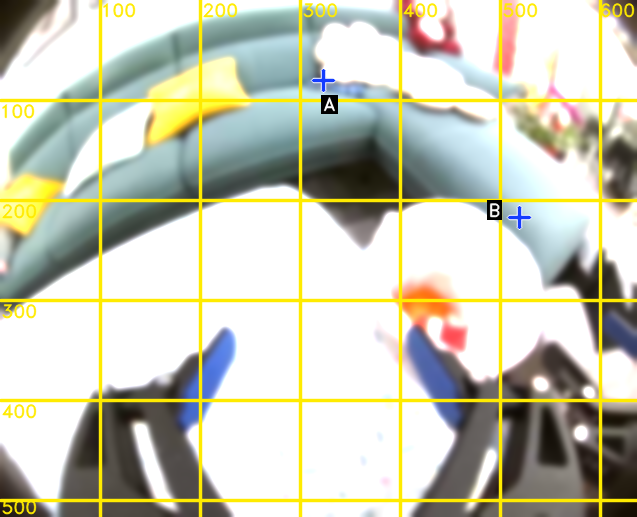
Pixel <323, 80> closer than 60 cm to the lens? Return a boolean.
false
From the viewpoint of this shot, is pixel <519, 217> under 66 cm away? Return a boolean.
true
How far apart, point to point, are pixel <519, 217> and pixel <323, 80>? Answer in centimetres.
approximately 111 cm
